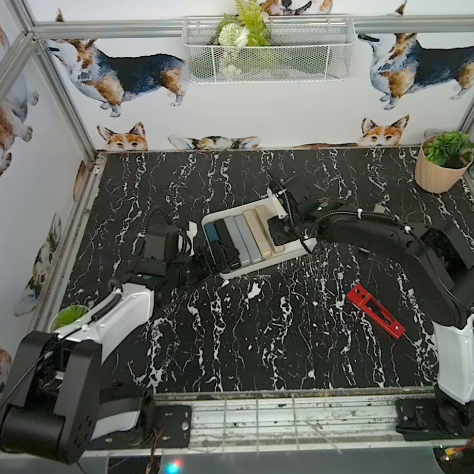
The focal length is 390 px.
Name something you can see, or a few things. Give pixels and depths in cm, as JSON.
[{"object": "red tool", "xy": [358, 296], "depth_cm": 91.3}, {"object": "potted green plant", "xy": [444, 158], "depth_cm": 103.2}]
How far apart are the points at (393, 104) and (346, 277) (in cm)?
55.0
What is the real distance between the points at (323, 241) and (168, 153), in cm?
70.3
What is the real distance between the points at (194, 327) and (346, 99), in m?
0.76
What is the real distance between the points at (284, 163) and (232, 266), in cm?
39.7
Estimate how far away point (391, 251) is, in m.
0.58
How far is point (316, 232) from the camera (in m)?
0.71
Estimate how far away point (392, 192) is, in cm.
113.2
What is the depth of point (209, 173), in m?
1.19
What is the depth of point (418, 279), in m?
0.53
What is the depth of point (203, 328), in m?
0.88
